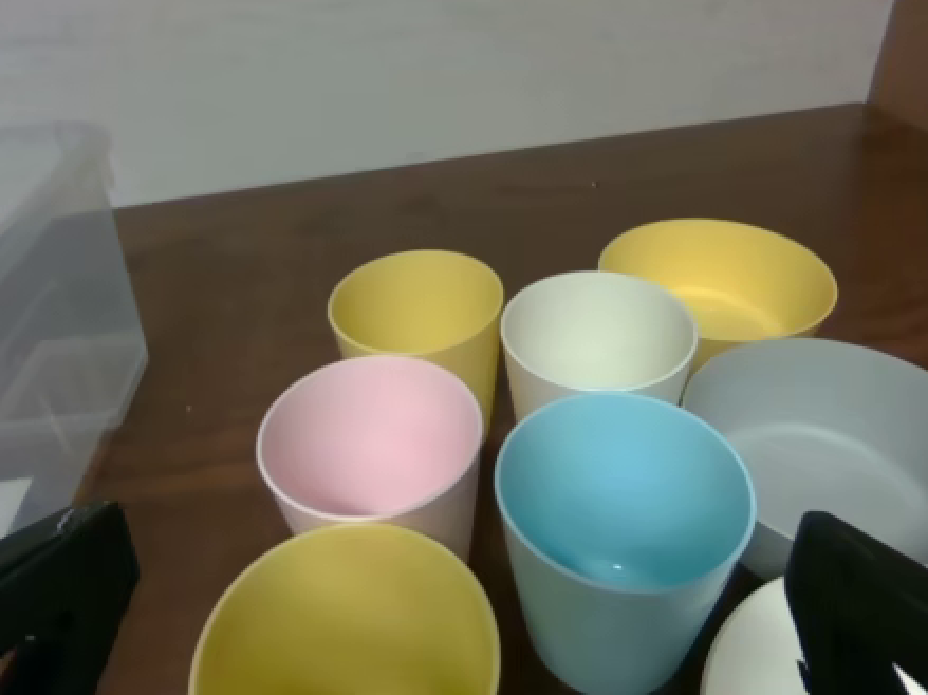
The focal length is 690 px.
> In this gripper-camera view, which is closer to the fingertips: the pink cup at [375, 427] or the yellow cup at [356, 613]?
The yellow cup
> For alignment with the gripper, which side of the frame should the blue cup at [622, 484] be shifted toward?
Left
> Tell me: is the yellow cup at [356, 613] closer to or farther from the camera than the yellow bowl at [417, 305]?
Closer
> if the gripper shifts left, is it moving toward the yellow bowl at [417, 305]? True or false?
True
